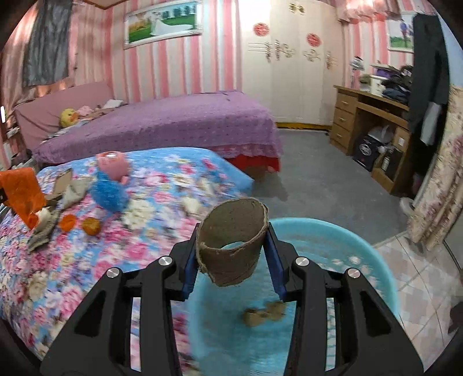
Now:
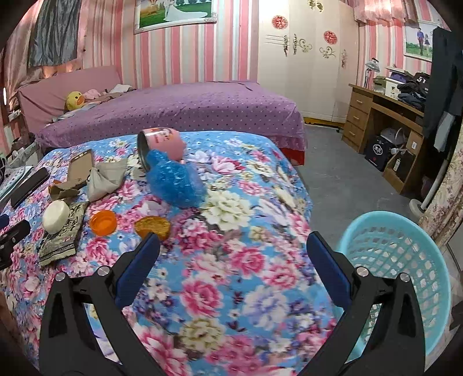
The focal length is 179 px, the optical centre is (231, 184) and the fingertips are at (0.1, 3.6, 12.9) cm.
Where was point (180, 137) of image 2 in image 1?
[125, 158]
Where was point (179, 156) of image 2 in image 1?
[124, 173]
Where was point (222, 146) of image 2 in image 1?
[161, 162]
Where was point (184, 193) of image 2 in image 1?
[110, 202]
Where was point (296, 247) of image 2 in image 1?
[171, 245]
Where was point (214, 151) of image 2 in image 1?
[154, 167]
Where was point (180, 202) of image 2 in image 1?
[109, 208]
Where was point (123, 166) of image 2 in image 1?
[87, 182]
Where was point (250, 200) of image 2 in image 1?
[156, 207]
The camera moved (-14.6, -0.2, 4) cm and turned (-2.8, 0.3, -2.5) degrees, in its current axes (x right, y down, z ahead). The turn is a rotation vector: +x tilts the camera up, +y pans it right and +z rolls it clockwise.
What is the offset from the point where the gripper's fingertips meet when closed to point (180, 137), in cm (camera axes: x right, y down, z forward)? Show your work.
In image 1: (125, 158)
Lens distortion: too large to triangulate
Depth ≈ 29.4 cm
Right of the camera ≈ -8.8 cm
Down from the camera ≈ -8.0 cm
Offset = (right, down, depth) − fingertips = (-8.8, -8.0, 29.4) − (0.1, 3.6, 12.9) = (-8.9, -11.6, 16.5) cm
Between the fingers? no
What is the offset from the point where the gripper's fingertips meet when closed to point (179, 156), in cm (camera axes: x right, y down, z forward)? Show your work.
In image 1: (124, 173)
Lens distortion: too large to triangulate
Depth ≈ 29.9 cm
Right of the camera ≈ -8.9 cm
Down from the camera ≈ -4.8 cm
Offset = (right, down, depth) − fingertips = (-8.9, -4.8, 29.9) − (0.1, 3.6, 12.9) = (-9.0, -8.4, 17.0) cm
Between the fingers? no
